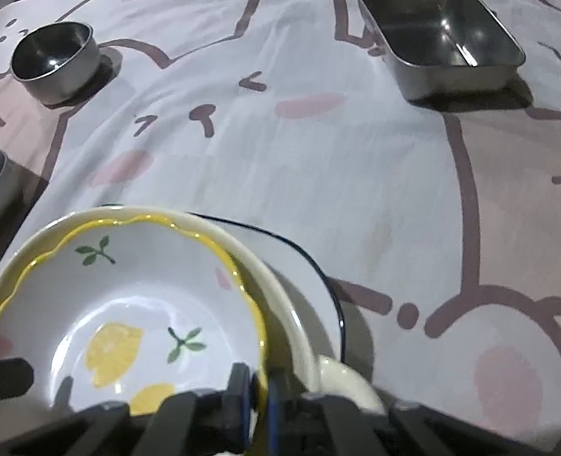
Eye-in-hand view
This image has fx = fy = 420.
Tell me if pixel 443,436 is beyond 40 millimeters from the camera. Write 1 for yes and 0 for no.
1
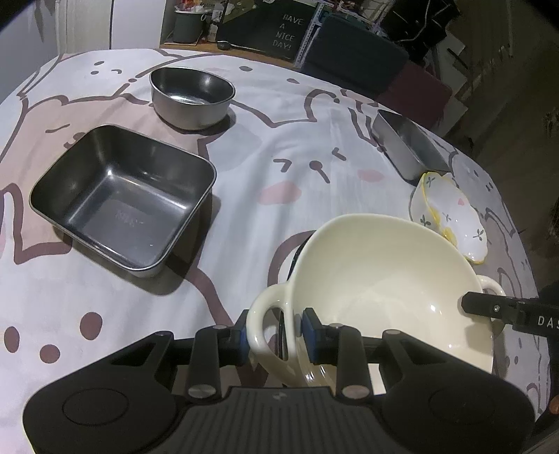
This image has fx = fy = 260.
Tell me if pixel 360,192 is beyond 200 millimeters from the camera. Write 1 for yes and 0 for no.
1
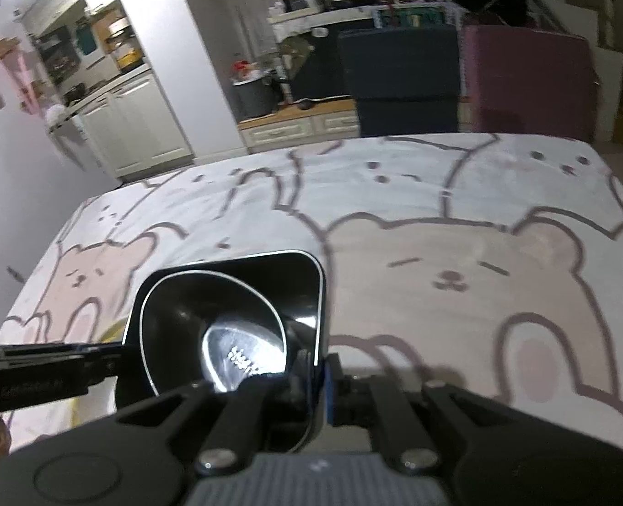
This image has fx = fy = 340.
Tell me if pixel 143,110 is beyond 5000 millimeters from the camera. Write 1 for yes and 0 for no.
0
